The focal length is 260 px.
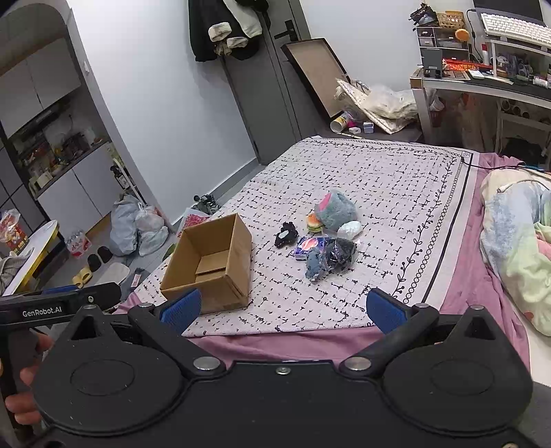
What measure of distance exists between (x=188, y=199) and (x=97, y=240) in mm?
1174

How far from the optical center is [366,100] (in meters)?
0.956

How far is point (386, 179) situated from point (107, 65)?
154.2 centimetres

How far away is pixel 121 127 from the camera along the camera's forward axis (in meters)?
1.195

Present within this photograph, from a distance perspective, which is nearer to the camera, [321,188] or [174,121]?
[321,188]

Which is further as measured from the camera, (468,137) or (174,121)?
(174,121)

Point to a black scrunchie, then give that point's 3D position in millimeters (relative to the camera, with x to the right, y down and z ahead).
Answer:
(286, 235), at (9, 17, 581)

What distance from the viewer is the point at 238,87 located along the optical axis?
1.670m

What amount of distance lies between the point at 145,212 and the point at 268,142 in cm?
103.4

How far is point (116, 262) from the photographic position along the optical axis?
1.578 m

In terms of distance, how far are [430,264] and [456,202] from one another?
194 mm

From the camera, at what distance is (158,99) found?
1318 mm

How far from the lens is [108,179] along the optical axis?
6.998 ft

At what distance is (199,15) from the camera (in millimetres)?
1096

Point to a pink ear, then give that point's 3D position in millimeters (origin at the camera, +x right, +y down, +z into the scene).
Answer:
(325,201), at (90, -56, 536)

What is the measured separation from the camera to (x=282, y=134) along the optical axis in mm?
1747

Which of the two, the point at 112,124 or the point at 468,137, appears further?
the point at 112,124

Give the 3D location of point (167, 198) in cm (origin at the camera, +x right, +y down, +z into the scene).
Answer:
(-74.6, -19.1, 155.7)

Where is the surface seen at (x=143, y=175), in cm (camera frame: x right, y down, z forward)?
(-84.9, -31.9, 138.5)
